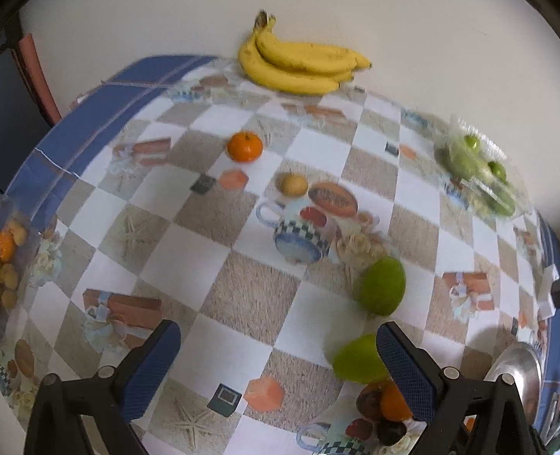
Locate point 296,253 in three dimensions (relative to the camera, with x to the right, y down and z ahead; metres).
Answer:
(0.015, 0.023, 0.208)

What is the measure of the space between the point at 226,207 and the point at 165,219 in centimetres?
6.2

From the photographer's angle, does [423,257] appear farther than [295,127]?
No

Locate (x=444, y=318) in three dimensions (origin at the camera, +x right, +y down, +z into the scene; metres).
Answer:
(0.170, 0.088, 0.187)

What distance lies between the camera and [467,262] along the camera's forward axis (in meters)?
0.219

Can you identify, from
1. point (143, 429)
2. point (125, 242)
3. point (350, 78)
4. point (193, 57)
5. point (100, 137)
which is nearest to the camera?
point (143, 429)

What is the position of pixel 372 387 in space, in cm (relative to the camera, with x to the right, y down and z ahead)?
(8.0, 13.3, 15.5)

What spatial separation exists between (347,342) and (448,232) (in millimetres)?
186

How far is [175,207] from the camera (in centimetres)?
21.8

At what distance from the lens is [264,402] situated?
0.144 m

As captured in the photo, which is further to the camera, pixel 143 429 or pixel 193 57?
pixel 193 57

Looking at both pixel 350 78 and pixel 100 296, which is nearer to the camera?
pixel 100 296

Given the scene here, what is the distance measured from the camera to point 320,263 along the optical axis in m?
0.205

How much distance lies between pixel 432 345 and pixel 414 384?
0.156 metres

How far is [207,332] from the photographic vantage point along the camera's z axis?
0.168 meters

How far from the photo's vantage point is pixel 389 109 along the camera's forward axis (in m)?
0.347

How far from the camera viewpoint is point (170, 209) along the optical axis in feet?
0.713

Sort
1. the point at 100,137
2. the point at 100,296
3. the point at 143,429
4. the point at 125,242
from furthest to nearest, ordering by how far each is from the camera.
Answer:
1. the point at 100,137
2. the point at 125,242
3. the point at 100,296
4. the point at 143,429

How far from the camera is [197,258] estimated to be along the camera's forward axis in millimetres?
196

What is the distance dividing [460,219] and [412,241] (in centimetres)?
10.5

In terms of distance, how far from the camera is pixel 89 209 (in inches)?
8.27

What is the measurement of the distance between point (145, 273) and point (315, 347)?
16.1 cm

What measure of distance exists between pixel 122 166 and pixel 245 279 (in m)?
0.214
